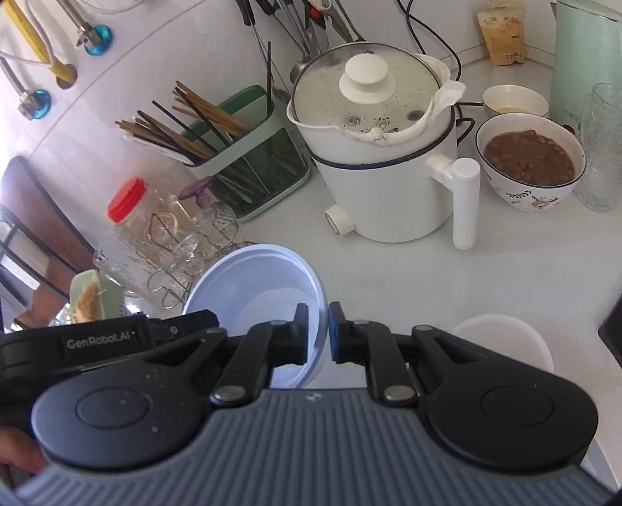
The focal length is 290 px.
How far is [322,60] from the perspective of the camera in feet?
0.954

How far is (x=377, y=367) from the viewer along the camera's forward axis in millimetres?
67

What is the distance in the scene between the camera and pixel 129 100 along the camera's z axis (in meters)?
0.366

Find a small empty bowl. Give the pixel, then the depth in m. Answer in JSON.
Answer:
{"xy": [515, 101], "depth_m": 0.347}

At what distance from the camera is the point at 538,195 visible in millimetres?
235

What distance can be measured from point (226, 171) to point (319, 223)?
16.2 cm

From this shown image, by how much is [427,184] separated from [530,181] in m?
0.140

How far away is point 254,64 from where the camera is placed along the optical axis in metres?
0.415

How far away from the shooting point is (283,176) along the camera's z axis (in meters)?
0.464

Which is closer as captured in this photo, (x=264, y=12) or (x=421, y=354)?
(x=421, y=354)

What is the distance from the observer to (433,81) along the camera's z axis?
0.860ft

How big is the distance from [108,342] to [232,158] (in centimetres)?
34.1

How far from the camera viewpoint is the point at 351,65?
0.240m

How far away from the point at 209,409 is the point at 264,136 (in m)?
0.399

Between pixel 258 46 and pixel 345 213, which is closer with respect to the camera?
pixel 345 213

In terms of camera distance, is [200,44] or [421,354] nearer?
[421,354]

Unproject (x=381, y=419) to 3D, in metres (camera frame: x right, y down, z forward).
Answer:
(0.013, 0.035, 0.047)

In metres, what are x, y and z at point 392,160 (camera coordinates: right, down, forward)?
(0.069, -0.069, 0.242)

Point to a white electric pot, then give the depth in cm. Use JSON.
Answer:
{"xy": [385, 155], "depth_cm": 23.9}
